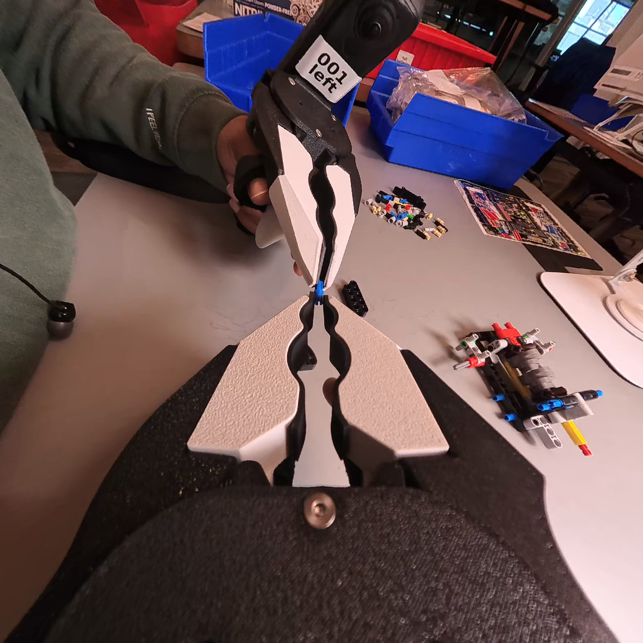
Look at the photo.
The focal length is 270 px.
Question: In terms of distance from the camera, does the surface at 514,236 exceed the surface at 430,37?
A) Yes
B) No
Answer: B

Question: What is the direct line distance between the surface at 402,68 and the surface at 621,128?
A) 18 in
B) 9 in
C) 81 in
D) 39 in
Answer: C

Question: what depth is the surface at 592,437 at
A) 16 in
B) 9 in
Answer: B

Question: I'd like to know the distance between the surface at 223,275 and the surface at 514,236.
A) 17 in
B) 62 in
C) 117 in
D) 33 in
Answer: A

